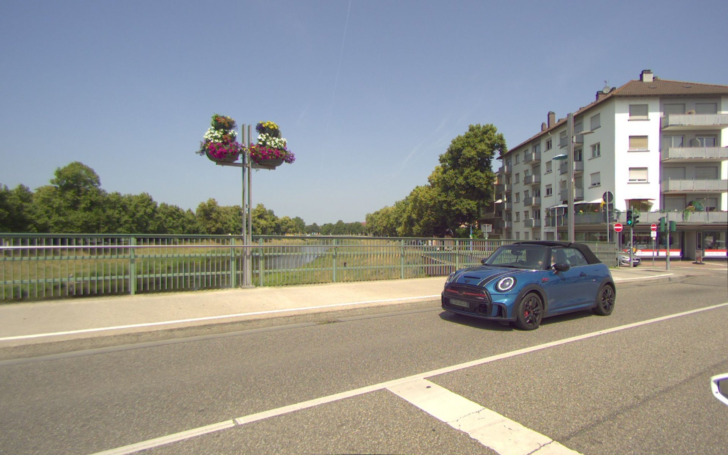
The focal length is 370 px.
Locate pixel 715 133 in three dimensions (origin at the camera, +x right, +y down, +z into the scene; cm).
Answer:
(3246, -865, 3472)

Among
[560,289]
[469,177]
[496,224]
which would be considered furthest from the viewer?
[496,224]

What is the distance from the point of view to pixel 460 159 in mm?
53621

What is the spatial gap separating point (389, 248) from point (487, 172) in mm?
45744

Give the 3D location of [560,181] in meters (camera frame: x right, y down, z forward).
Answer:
(23.07, -5.59, 44.56)

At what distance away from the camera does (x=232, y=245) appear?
30.5ft

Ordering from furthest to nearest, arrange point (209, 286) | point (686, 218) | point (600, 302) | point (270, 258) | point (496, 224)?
point (496, 224), point (686, 218), point (270, 258), point (209, 286), point (600, 302)

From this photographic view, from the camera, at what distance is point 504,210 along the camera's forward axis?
202ft

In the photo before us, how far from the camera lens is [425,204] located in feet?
203

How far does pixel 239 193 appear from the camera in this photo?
9.30 m

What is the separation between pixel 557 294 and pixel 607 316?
1224mm

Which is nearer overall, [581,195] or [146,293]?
[146,293]

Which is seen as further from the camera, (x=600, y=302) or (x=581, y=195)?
(x=581, y=195)

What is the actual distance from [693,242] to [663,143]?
9358 millimetres

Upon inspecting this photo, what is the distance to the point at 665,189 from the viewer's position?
3475 centimetres

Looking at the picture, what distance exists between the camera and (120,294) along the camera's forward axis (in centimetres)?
784

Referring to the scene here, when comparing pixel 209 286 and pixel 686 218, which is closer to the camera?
pixel 209 286

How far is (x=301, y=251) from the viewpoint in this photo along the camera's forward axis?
33.6 feet

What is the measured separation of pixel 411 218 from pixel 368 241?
206ft

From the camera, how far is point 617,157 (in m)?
35.1

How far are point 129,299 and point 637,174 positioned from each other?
4158cm

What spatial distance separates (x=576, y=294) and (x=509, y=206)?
55.4m

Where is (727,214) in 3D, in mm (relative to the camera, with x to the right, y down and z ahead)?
(32320, -1328, 33427)
